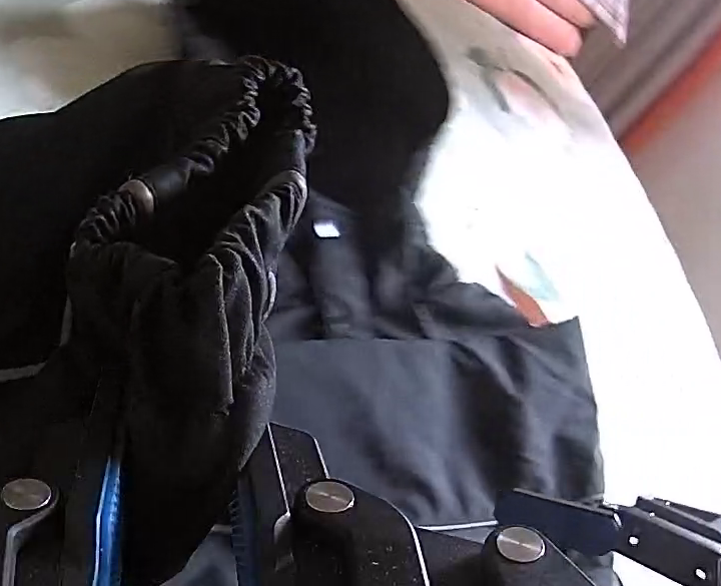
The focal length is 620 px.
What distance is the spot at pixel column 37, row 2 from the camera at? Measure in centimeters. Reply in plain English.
Depth: 38.3 cm.

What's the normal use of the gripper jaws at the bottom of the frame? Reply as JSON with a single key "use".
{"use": "grasping and holding objects"}

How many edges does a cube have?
A cube has 12 edges.

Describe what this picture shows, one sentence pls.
A wrist-level view of black gripper parts with round metal pins and blue strips around a bunched, gathered piece of black fabric, with more dark fabric lying on a light patterned surface behind it.

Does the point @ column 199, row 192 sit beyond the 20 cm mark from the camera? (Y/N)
N

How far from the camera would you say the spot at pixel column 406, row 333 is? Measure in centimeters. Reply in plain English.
The camera is 39.7 cm from the spot at pixel column 406, row 333.

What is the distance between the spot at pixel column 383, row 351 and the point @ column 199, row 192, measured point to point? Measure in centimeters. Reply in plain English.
It comes to 25.8 cm.

